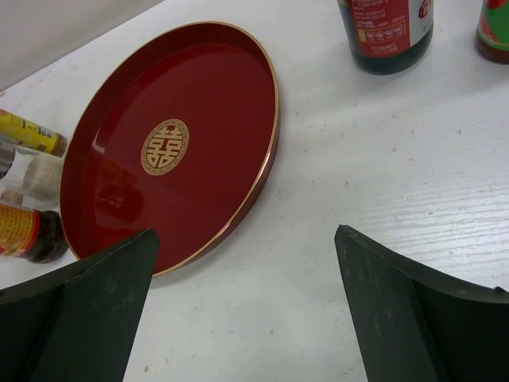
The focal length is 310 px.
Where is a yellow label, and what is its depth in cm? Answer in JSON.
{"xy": [18, 222], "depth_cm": 34.0}
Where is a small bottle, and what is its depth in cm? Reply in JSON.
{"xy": [390, 32], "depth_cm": 22.2}
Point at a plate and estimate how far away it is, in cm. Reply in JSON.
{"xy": [173, 145], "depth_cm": 35.0}
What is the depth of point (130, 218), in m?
0.344
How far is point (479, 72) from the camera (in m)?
0.231
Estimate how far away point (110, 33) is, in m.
0.511
